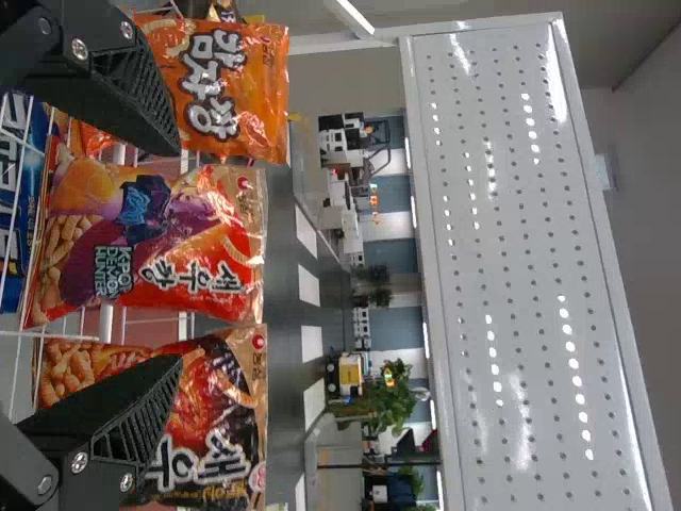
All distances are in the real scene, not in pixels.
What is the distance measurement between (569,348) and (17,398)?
0.50 m

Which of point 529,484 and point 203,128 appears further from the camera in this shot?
point 203,128

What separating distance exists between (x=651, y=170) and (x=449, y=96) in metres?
2.10

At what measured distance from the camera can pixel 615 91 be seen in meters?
2.32

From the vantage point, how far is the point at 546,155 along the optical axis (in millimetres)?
444

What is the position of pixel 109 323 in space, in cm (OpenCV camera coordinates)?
(-25.4, 7.5, 44.7)

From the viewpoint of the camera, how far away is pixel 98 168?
37.3cm

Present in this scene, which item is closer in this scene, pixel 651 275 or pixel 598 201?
pixel 598 201

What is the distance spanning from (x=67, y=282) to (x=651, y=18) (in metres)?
2.42

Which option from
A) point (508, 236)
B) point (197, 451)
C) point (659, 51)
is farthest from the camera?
point (659, 51)

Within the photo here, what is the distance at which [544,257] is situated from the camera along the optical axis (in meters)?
0.42

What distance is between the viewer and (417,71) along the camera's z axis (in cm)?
47.9

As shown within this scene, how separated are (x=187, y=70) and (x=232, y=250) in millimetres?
197

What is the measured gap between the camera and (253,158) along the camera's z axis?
0.48 metres

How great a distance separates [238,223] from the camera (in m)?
0.42

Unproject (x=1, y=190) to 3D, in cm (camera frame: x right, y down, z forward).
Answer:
(-32.0, -5.9, 38.6)

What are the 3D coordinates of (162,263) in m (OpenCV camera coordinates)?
(-0.162, 0.009, 0.369)

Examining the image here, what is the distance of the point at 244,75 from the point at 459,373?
38.2cm

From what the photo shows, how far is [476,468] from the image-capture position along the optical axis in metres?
0.38

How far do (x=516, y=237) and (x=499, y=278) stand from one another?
4.6 cm

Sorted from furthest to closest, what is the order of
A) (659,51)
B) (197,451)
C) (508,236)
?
(659,51), (508,236), (197,451)

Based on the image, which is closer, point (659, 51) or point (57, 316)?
point (57, 316)

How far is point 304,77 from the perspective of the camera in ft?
7.18
